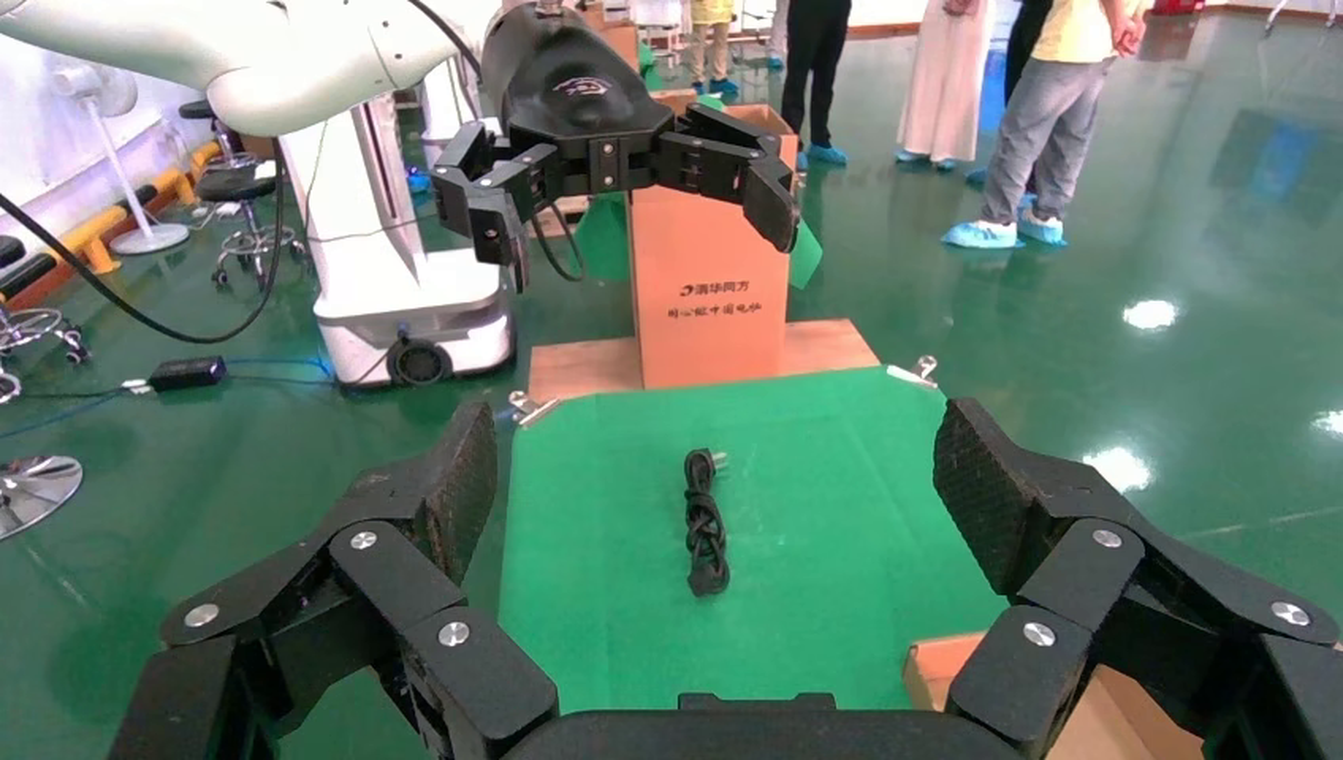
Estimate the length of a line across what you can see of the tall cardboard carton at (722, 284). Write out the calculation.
True size ≈ 40.2 cm
Edges: (636, 288), (788, 282)
Size in the image = sqrt((788 - 636)^2 + (288 - 282)^2) = 152 px
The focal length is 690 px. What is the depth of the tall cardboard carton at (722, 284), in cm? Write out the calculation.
Depth = focal length * true size / size in the image = 690 * 40.2 / 152 = 182.5 cm
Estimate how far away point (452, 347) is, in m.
2.247
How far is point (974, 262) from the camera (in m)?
2.864
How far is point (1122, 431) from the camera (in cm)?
194.7
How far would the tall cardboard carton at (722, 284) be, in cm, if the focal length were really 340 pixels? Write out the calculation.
Depth = focal length * true size / size in the image = 340 * 40.2 / 152 = 89.9 cm
